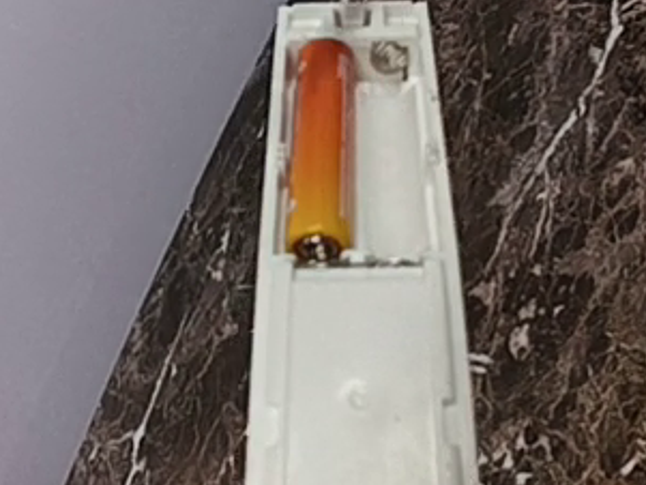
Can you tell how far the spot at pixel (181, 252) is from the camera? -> 59.7 cm
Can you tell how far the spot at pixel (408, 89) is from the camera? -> 12.8 cm
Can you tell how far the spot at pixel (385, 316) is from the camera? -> 10.0 cm
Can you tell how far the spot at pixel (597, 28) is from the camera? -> 36.5 cm
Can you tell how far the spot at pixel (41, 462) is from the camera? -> 59.7 cm
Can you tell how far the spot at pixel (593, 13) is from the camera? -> 37.1 cm
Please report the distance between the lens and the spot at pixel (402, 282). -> 10.2 cm
